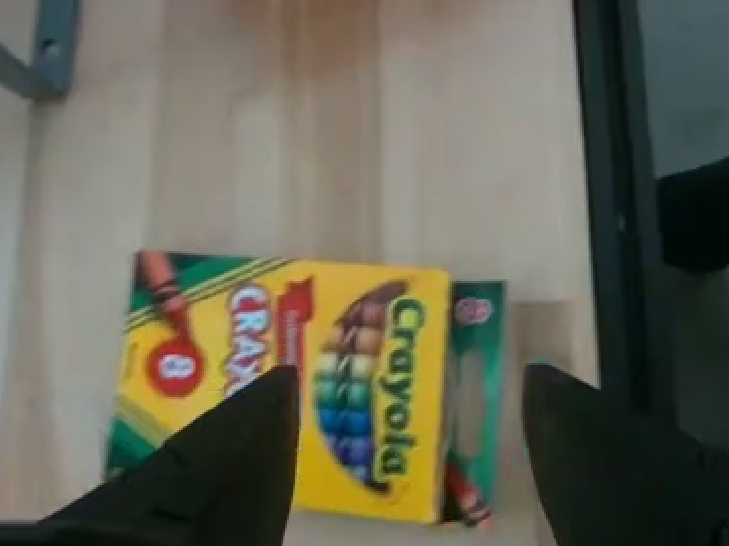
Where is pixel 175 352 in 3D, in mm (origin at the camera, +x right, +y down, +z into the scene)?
(-56, 23, 186)

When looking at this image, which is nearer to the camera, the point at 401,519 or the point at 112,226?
the point at 401,519

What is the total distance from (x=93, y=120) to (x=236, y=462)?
181mm

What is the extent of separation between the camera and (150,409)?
18.4 centimetres

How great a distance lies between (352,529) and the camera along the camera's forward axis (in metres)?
0.182

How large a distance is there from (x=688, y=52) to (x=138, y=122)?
0.804 m

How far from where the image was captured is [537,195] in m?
0.196

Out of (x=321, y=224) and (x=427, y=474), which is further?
(x=321, y=224)

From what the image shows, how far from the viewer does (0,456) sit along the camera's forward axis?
19.6 cm

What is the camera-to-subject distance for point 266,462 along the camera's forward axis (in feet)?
0.267

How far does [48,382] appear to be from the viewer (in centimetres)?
19.9

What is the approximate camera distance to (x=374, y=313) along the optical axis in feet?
0.598

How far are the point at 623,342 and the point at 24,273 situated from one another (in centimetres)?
19.0

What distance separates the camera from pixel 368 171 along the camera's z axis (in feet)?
0.665

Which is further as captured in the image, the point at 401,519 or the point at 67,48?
the point at 67,48

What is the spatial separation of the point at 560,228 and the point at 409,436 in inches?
3.04

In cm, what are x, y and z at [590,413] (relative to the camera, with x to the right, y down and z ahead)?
(3.0, 1.9, 8.5)

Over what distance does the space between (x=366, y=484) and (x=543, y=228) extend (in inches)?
3.60

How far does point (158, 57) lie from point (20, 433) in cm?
13.2

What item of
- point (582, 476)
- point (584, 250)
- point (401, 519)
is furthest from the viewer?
point (584, 250)

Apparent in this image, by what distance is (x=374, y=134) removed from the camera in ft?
0.673

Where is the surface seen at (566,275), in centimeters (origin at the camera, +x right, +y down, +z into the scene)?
(6.0, 0.1, 19.0)

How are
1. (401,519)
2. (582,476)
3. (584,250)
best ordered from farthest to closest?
(584,250) > (401,519) > (582,476)
